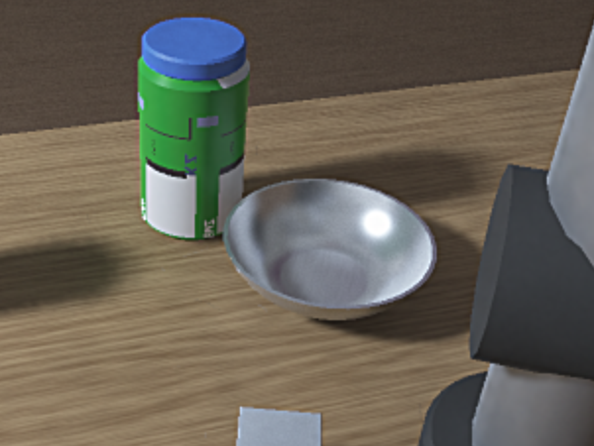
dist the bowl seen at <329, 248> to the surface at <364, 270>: 3.4 centimetres
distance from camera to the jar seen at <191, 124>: 61.2 centimetres
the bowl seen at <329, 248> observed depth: 67.8 centimetres
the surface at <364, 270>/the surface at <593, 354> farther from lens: the surface at <364, 270>
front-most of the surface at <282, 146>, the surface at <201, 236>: the surface at <201, 236>
